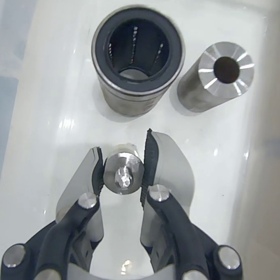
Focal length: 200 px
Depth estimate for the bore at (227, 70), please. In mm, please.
~136 millimeters.
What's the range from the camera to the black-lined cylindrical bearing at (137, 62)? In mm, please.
~157 millimeters.
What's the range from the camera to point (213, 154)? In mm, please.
~182 millimeters.
